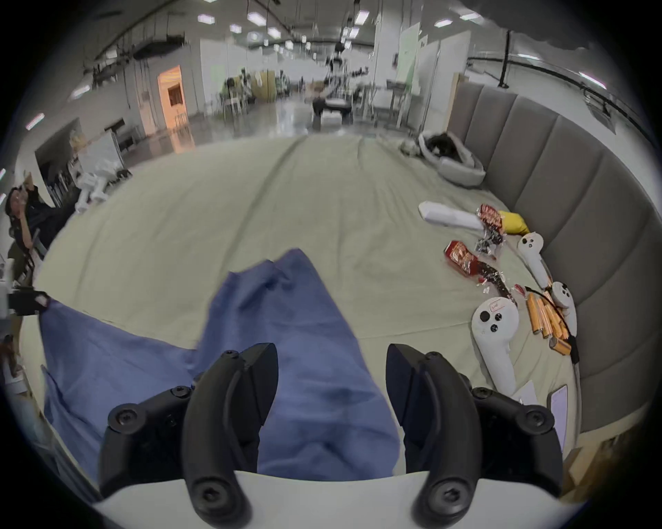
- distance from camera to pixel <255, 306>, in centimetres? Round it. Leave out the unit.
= 22
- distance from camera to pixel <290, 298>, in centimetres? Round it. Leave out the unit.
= 23
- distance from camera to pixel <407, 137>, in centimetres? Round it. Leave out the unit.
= 248
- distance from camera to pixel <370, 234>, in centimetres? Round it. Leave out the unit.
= 30
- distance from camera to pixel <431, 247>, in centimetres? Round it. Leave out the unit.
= 29
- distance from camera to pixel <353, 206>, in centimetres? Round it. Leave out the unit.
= 35
